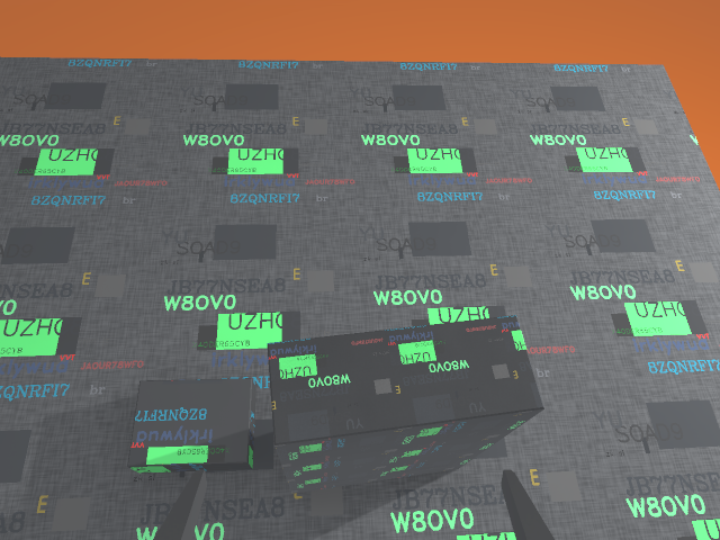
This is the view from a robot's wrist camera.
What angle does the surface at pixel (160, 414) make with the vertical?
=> approximately 90°
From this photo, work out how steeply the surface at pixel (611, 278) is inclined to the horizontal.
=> approximately 0°
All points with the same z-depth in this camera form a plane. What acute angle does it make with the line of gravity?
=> approximately 62°
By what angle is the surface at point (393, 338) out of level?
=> approximately 0°
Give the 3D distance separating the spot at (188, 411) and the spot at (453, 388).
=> approximately 0.23 m
